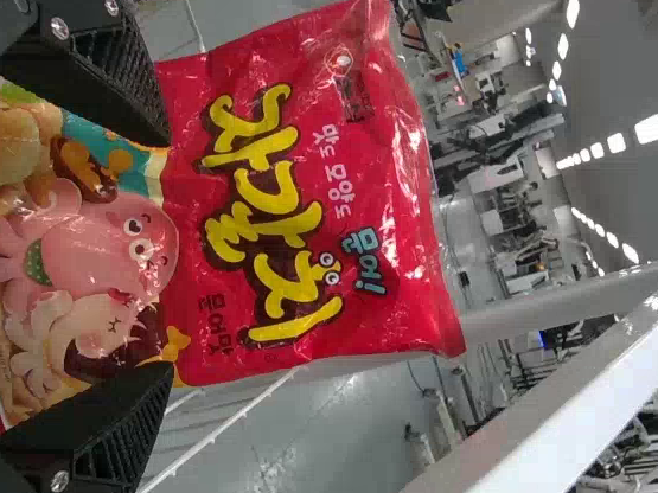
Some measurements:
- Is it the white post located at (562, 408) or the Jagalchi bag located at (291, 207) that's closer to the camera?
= white post
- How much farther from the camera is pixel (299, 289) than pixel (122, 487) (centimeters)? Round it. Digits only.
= 9
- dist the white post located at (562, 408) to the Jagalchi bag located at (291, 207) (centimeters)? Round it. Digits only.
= 13
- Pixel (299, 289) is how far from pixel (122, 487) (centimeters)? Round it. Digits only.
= 11
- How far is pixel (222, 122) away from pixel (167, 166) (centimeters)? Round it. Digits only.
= 3
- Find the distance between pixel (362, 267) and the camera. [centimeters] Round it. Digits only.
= 20
